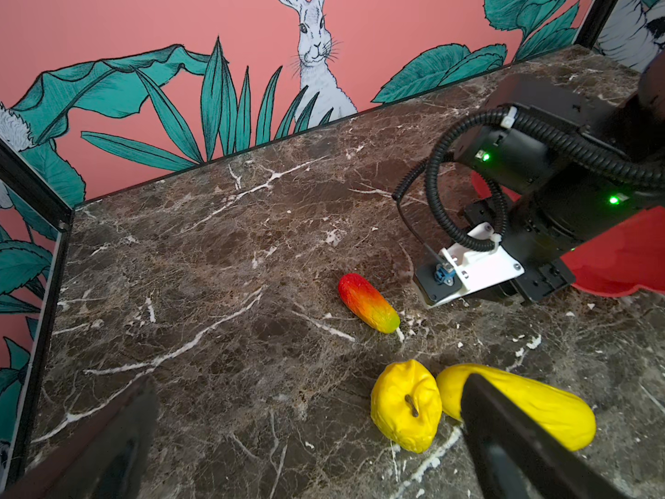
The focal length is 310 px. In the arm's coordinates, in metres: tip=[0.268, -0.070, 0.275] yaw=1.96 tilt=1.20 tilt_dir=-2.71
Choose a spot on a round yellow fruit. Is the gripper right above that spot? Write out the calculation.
Round yellow fruit: pixel (406, 398)
Going straight down, the gripper lands at: (340, 474)
Error right in the picture ~ 0.063 m
Error up in the picture ~ 0.043 m
Picture right, in the arm's axes = (cos(yaw), sin(yaw)) = (cos(1.96), sin(1.96)) = (-0.379, 0.925)
Picture up, in the arm's axes = (-sin(yaw), cos(yaw)) = (-0.925, -0.379)
Move = error right * picture right + error up * picture up = 0.063 * (-0.379, 0.925) + 0.043 * (-0.925, -0.379) = (-0.064, 0.042) m
Goal = tip + move = (0.268, -0.070) + (-0.064, 0.042) = (0.204, -0.028) m
Length of the move = sqrt((-0.064)**2 + 0.042**2) = 0.077 m
Lined up (within 0.02 m)? 0.077 >= 0.02, so no
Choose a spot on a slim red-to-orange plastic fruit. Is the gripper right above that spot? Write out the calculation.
Slim red-to-orange plastic fruit: pixel (360, 295)
Going straight down, the gripper lands at: (340, 474)
Error right in the picture ~ 0.037 m
Error up in the picture ~ 0.149 m
Picture right, in the arm's axes = (cos(yaw), sin(yaw)) = (cos(1.96), sin(1.96)) = (-0.379, 0.925)
Picture up, in the arm's axes = (-sin(yaw), cos(yaw)) = (-0.925, -0.379)
Move = error right * picture right + error up * picture up = 0.037 * (-0.379, 0.925) + 0.149 * (-0.925, -0.379) = (-0.152, -0.022) m
Goal = tip + move = (0.268, -0.070) + (-0.152, -0.022) = (0.116, -0.092) m
Length of the move = sqrt((-0.152)**2 + (-0.022)**2) = 0.154 m
Lined up (within 0.02 m)? 0.154 >= 0.02, so no
